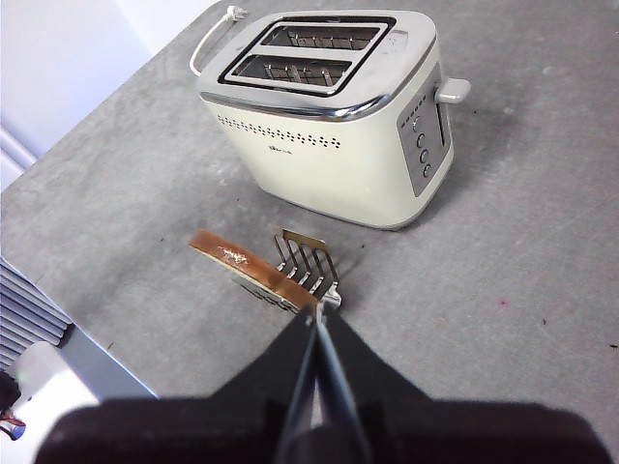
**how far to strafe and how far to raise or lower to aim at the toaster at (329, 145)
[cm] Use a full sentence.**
The sideways and vertical offset from the gripper's axis to the toaster at (329, 145) is 1.1 cm to the right and 0.1 cm up.

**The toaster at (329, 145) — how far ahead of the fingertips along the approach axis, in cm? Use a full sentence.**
Along the tool axis, the toaster at (329, 145) sits beyond the tool tip by 29.5 cm.

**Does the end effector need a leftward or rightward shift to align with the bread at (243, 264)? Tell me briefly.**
The bread at (243, 264) lies to the gripper's left.

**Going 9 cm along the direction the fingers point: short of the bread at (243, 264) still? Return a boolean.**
True

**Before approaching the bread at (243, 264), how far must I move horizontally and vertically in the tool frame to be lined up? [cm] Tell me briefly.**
It's 6.0 cm to the left and 7.9 cm down.

